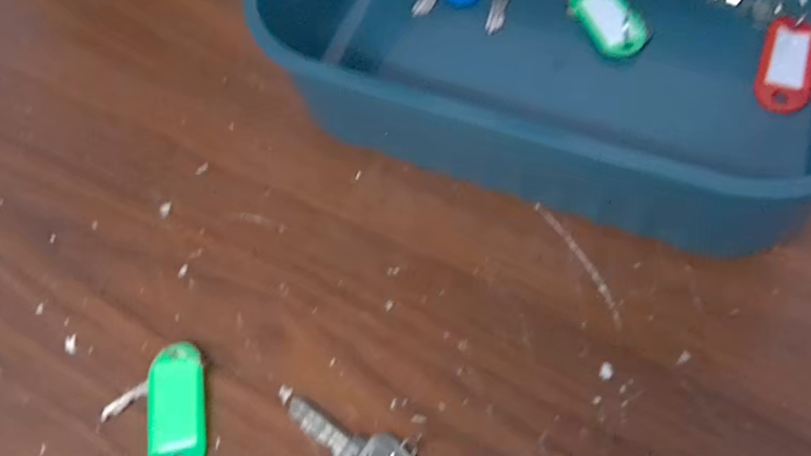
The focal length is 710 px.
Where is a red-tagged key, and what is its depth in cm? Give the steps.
Position in the image: (789, 62)
Endpoints: (778, 113), (799, 23)
Apparent size = √((799 - 778)² + (113 - 23)²) = 92 px
True size ≈ 4.1 cm
Depth = focal length × true size / apparent size = 710 × 4.1 / 92 = 31.6 cm
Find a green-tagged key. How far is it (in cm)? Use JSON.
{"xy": [178, 439], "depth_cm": 27.2}
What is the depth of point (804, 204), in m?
0.23
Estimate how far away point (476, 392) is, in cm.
26.9
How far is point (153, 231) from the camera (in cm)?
33.4
